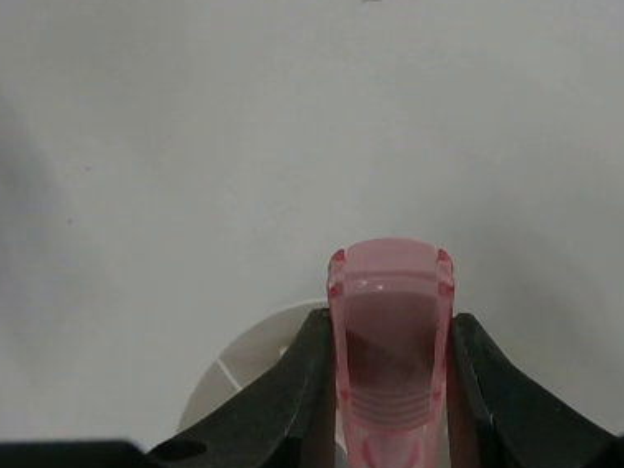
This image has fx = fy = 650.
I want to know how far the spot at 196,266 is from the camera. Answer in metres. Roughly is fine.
Approx. 0.41 metres.
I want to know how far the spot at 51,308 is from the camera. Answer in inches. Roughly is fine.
Approx. 19 inches.
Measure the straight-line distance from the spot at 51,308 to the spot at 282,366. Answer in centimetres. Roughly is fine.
Approx. 40 centimetres.
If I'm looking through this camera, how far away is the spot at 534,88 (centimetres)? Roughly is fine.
Approx. 32 centimetres.
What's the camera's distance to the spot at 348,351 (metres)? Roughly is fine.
Approx. 0.14 metres.
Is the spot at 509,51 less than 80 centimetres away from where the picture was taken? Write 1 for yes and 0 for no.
1
